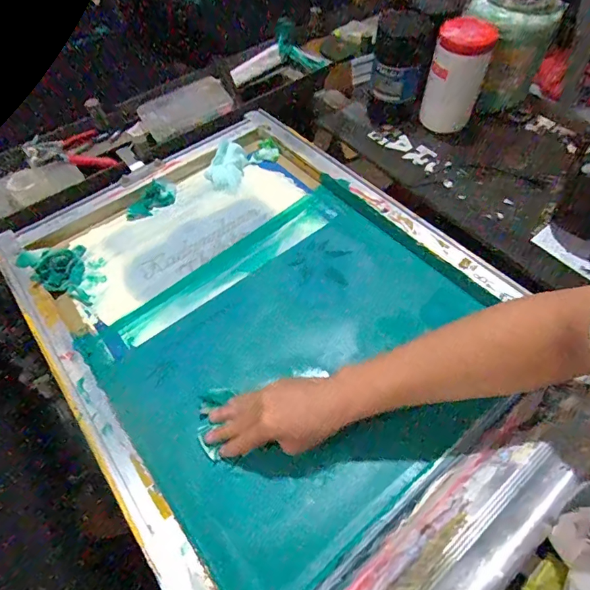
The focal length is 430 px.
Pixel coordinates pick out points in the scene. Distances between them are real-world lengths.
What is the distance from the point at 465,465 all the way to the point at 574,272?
402 mm

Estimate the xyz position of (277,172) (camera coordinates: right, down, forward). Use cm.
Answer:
(-3.2, -22.2, 77.0)

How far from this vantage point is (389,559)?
0.378 metres

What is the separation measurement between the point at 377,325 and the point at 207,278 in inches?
10.29

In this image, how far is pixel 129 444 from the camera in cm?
47.0

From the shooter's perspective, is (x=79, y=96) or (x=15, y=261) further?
(x=79, y=96)

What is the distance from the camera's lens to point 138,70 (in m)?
0.827

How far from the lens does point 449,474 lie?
0.431 meters

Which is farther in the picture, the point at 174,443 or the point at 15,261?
the point at 15,261

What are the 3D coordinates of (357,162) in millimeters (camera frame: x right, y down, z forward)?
(126, -268, 858)

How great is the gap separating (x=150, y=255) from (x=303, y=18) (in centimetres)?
64.2

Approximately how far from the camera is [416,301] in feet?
1.902

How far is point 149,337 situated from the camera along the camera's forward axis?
22.76 inches

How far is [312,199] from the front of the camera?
0.713m

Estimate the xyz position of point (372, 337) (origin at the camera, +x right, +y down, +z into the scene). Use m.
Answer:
(0.103, 0.056, 0.567)

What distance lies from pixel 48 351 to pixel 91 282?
0.437ft

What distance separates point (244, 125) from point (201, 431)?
0.588m

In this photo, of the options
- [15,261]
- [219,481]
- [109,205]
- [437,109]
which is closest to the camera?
[219,481]

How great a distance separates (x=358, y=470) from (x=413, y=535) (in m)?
0.087

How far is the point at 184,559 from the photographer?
1.321 ft

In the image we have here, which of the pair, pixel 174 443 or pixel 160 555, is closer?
pixel 160 555

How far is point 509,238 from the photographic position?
2.278ft

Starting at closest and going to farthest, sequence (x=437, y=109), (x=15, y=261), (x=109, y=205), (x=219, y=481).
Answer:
(x=219, y=481) < (x=15, y=261) < (x=109, y=205) < (x=437, y=109)
